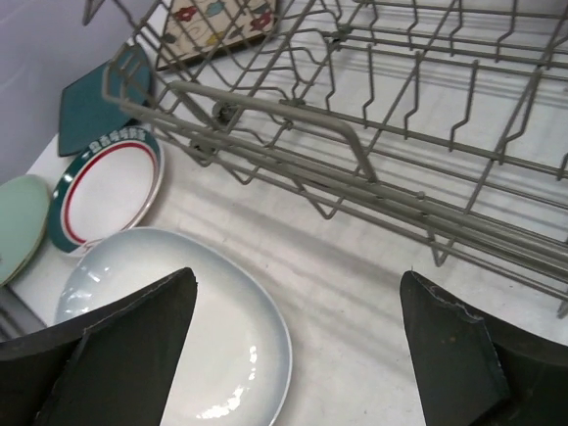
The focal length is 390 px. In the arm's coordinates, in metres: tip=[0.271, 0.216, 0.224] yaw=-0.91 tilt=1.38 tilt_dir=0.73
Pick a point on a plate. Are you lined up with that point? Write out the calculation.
Plate: at (233, 372)
Going straight down, the gripper lands at: (396, 363)
Error right in the image ~ -0.153 m
Error up in the image ~ -0.001 m
Image right, in the arm's axes = (cos(yaw), sin(yaw)) = (cos(-0.91), sin(-0.91)) = (0.614, -0.790)
Image up, in the arm's axes = (-sin(yaw), cos(yaw)) = (0.790, 0.614)
Move = error right * image right + error up * image up = -0.153 * (0.614, -0.790) + (-0.001) * (0.790, 0.614) = (-0.095, 0.120) m
New position = tip + move = (0.271, 0.216) + (-0.095, 0.120) = (0.176, 0.336) m
Distance to move = sqrt((-0.095)**2 + 0.120**2) = 0.153 m
Lined up (within 0.02 m)? 0.153 >= 0.02, so no
